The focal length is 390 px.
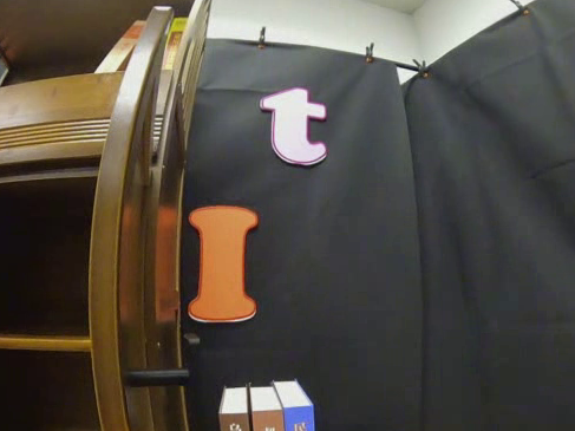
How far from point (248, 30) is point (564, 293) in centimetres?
142.2

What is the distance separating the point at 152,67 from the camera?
17.3 cm

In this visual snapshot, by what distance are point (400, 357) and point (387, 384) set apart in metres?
0.099

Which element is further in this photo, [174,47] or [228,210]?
[228,210]

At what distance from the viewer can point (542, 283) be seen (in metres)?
0.683

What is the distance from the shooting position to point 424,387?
38.11 inches

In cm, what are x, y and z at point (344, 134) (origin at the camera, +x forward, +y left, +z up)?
(119.0, -17.6, 30.3)

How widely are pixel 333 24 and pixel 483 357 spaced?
220.7cm

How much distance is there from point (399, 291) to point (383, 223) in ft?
0.763

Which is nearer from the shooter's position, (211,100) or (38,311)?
(38,311)

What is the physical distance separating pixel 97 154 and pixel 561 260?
85.9 centimetres

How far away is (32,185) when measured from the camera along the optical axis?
435mm

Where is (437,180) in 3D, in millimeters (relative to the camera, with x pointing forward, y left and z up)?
(1127, -466, 142)

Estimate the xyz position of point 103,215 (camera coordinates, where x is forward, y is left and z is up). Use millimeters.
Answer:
(138, 73, 3)

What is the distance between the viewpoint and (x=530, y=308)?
0.695 m

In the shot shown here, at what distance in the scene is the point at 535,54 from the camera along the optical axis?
766mm

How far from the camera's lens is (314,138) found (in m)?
1.165

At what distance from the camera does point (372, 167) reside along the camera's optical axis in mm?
1162

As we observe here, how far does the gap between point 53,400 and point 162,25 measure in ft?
3.018

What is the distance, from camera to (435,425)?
87.4 cm

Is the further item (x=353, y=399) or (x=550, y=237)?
(x=353, y=399)
